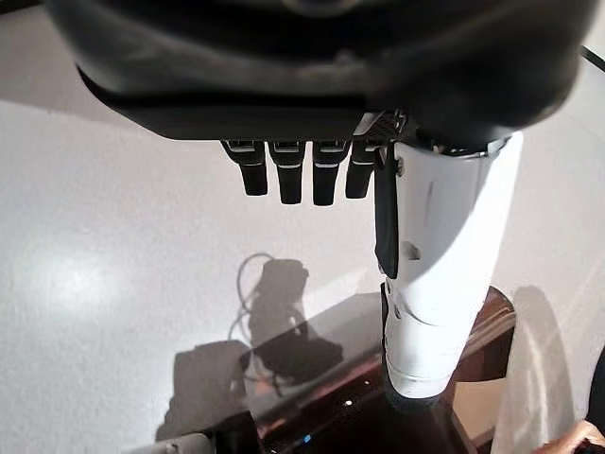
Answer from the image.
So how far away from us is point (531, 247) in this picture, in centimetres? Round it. 76 centimetres from the camera.
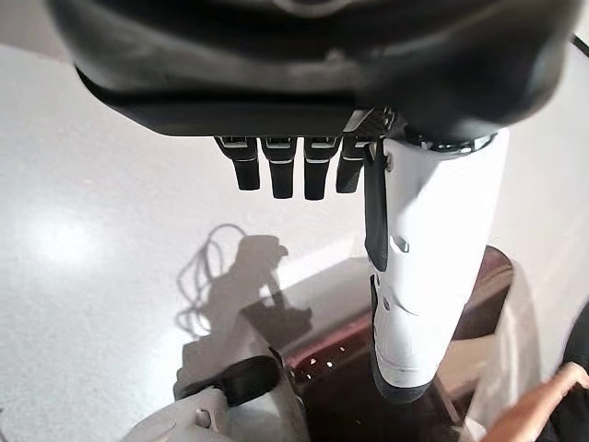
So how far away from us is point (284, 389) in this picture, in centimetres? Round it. 52 centimetres from the camera.
